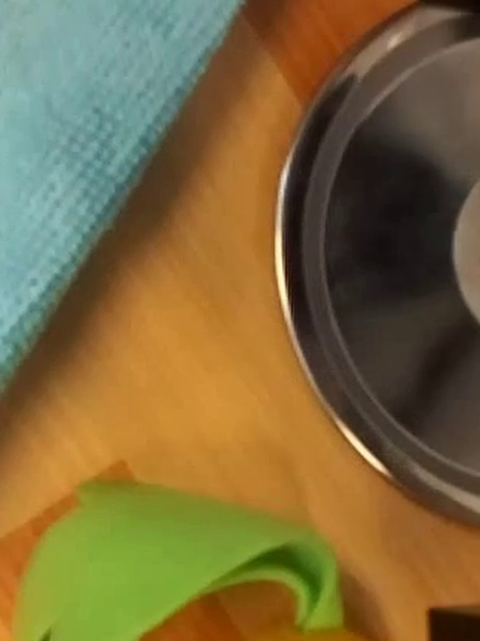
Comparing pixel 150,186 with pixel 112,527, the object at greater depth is pixel 150,186.
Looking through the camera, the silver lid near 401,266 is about 19.4 cm away.
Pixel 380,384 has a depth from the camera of 19.0 cm.
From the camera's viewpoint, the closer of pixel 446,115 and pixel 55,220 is pixel 55,220.
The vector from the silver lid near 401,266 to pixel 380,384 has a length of 2.1 cm.
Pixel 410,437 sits 18.9 cm from the camera.
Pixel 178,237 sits 19.1 cm from the camera.
